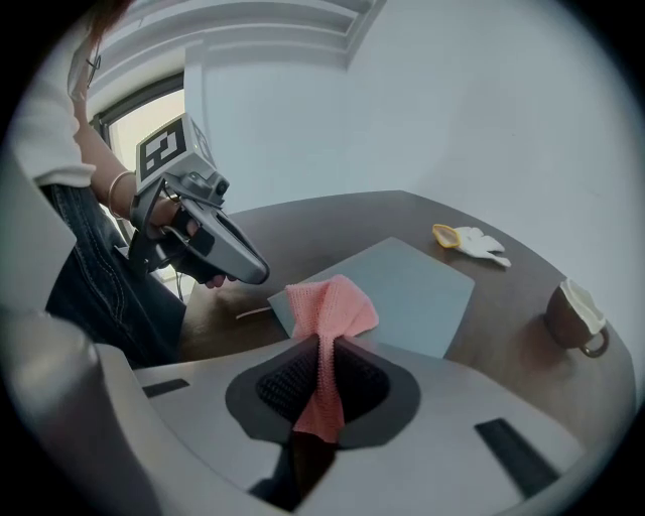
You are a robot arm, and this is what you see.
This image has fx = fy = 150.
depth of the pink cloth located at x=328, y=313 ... 11.1cm
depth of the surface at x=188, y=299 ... 18.2cm
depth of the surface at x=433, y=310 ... 13.7cm
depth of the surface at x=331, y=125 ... 88.1cm
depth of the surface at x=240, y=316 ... 15.3cm
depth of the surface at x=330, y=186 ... 111.0cm
